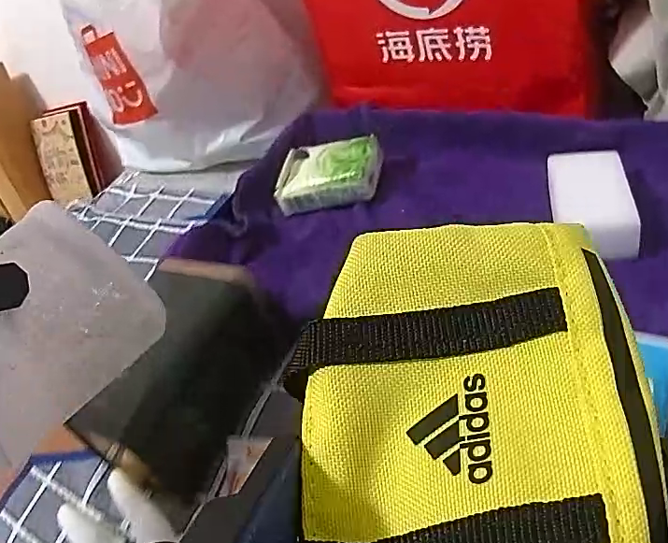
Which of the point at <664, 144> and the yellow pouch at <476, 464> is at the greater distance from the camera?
The point at <664, 144>
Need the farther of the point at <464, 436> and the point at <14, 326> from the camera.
The point at <14, 326>
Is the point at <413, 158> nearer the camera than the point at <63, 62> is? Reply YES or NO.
YES
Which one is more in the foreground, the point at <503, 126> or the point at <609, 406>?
The point at <609, 406>
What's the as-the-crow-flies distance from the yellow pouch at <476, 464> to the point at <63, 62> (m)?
About 0.954m
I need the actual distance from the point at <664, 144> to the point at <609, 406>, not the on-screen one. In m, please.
About 0.319m
